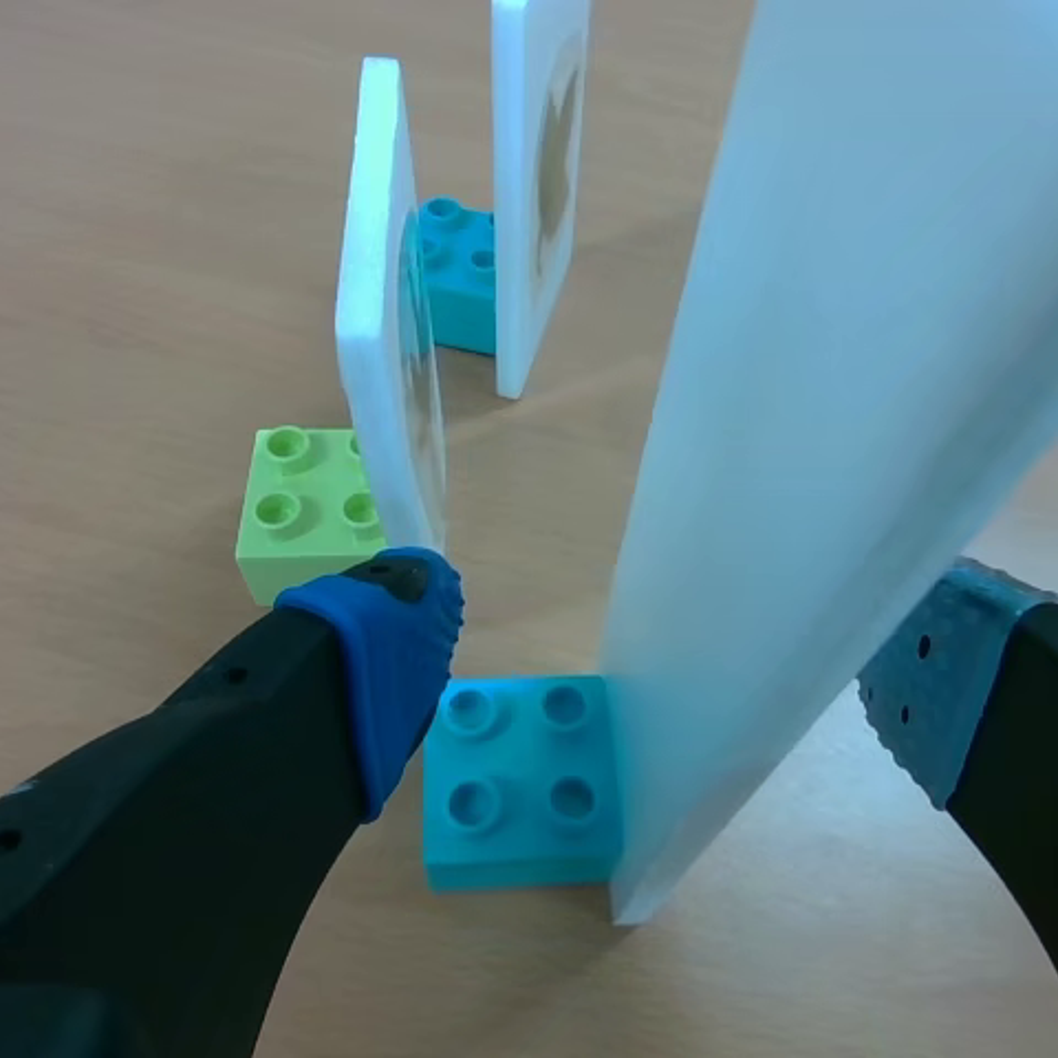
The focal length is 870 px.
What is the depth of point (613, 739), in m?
0.147
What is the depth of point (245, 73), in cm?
26.6
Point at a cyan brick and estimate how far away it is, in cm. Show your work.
Location: (527, 772)
Edges: (515, 678), (525, 887)
Size in the image = √((525 − 515)² + (887 − 678)²) = 209 px
Physical size ≈ 3.5 cm
Distance from the camera = focal length × physical size ÷ size in the image = 870 × 3.5 ÷ 209 = 14.6 cm
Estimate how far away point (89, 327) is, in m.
0.205
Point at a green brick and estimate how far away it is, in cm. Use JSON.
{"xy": [307, 514], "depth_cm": 16.3}
